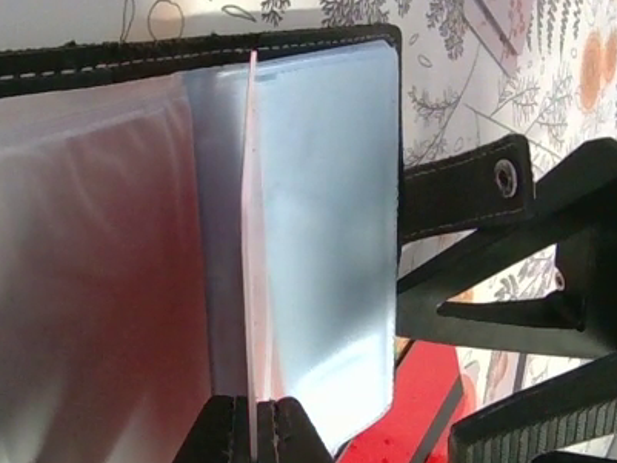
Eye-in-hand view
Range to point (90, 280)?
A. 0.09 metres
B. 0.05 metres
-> A. 0.09 metres
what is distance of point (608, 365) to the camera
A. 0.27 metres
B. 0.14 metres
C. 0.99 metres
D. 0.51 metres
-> B. 0.14 metres
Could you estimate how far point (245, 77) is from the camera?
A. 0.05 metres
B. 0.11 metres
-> B. 0.11 metres
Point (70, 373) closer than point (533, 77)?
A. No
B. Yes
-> B. Yes
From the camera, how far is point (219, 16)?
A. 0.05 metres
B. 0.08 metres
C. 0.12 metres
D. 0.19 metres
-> C. 0.12 metres
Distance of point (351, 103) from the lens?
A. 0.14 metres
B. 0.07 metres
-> A. 0.14 metres
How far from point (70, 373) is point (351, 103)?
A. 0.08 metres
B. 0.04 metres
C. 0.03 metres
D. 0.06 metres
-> A. 0.08 metres
